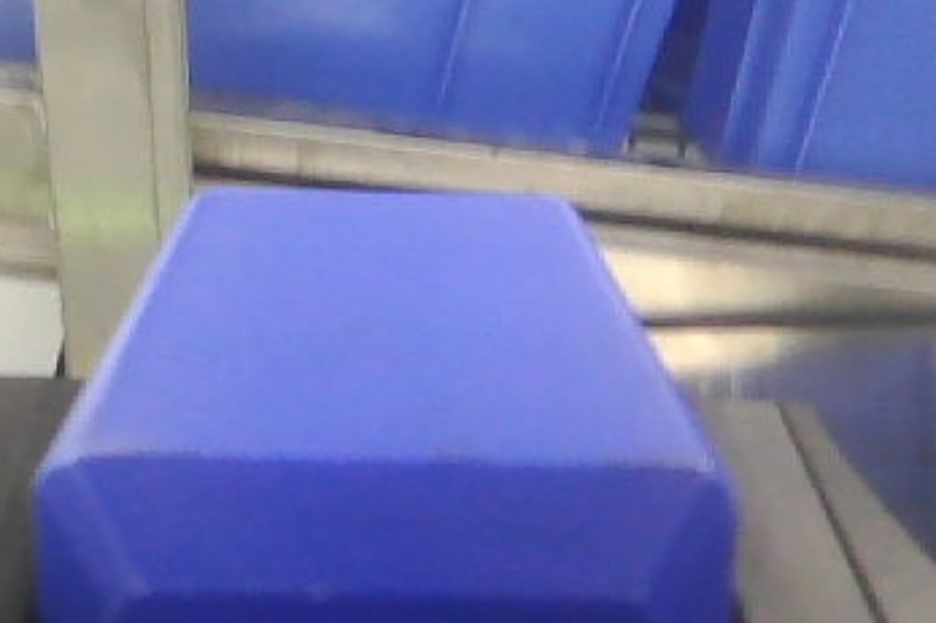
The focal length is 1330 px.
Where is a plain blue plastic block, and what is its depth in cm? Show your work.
Pixel: (387, 521)
Edge pixels: (41, 537), (731, 552)
Apparent size = √((731 − 41)² + (552 − 537)²) = 690 px
Physical size ≈ 4.0 cm
Distance from the camera = focal length × physical size / apparent size = 1330 × 4.0 / 690 = 7.7 cm
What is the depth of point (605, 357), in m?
0.09
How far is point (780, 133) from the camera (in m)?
0.73
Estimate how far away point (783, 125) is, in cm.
72.9
